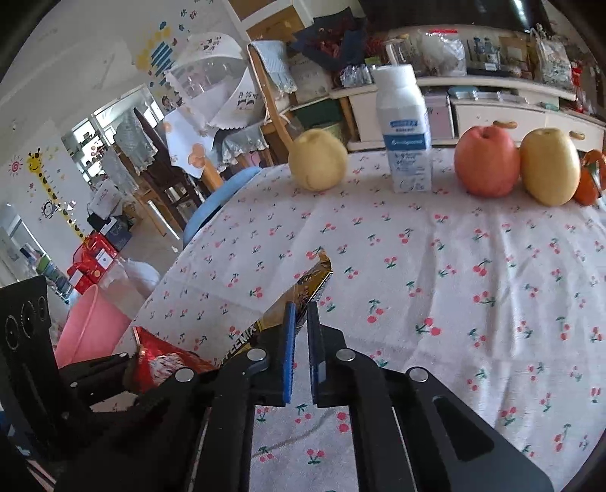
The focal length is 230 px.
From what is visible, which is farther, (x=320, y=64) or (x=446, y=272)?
(x=320, y=64)

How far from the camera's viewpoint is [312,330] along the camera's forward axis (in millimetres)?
94

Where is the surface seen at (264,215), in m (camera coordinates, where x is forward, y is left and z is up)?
(0.313, 0.055, 0.048)

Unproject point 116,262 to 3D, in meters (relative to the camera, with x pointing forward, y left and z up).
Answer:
(2.097, 2.223, -0.144)

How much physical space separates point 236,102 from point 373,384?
4.283ft

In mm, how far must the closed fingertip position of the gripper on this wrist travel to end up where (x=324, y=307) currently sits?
48

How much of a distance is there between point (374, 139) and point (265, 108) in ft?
2.086

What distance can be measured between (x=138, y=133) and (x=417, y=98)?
1.343m

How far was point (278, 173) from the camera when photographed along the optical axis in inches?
16.03

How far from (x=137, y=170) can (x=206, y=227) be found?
1285 mm

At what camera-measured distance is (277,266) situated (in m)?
0.227

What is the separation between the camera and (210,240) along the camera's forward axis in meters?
0.324

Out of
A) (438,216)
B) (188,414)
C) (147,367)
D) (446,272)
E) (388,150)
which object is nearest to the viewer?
(188,414)

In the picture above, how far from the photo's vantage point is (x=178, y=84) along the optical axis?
2.710 ft

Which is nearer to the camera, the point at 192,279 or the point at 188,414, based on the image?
the point at 188,414

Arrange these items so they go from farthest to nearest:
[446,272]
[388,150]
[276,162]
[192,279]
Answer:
[276,162]
[192,279]
[388,150]
[446,272]

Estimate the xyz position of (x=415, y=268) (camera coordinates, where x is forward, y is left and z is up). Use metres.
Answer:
(0.166, -0.086, -0.014)

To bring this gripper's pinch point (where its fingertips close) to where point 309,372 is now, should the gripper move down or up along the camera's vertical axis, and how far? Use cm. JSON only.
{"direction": "down", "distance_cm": 4.5}

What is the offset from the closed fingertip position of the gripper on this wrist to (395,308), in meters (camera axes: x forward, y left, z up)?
(0.021, -0.062, -0.004)

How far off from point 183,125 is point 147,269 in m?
1.063

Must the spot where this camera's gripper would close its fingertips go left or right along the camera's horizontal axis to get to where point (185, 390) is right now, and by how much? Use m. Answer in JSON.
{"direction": "left", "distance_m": 0.039}

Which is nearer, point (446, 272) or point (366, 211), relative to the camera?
point (446, 272)

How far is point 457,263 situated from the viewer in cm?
15.1

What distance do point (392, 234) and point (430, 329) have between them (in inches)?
3.81

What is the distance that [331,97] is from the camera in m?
1.077

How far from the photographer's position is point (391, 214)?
21.9 cm

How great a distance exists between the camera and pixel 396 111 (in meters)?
0.174
